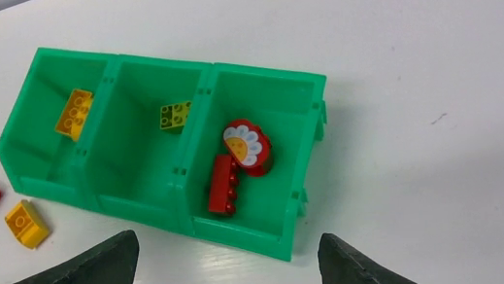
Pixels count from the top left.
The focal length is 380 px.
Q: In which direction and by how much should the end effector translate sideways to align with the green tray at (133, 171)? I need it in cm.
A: 13.0 centimeters left.
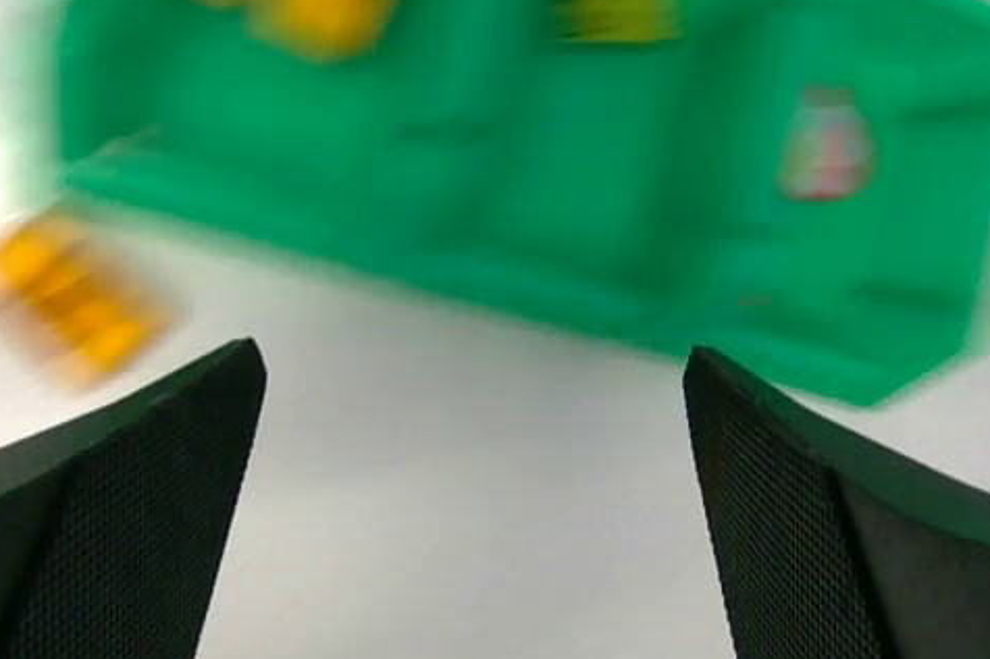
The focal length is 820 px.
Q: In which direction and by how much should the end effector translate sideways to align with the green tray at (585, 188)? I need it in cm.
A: 4.0 centimeters right.
